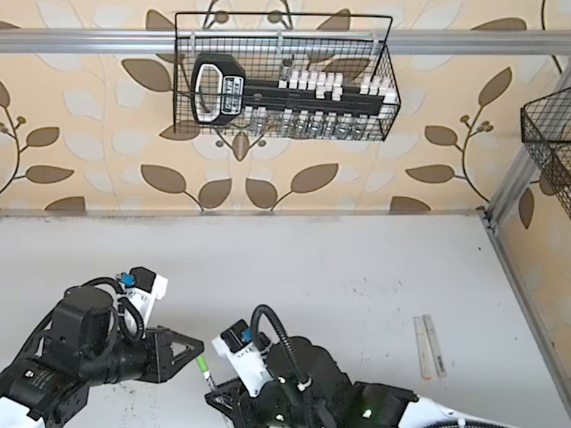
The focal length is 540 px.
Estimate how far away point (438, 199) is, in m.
1.244
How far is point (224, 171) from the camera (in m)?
1.189
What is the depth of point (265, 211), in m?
1.288
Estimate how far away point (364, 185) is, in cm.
121.5
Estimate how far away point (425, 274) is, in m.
1.127
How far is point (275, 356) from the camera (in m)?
0.613
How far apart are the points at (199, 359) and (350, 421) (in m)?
0.240
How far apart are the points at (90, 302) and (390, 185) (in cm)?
85.0
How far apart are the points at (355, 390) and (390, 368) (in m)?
0.402
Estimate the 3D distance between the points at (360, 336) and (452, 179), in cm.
44.8
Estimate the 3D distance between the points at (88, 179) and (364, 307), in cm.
66.4
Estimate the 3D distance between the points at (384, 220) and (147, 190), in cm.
55.0
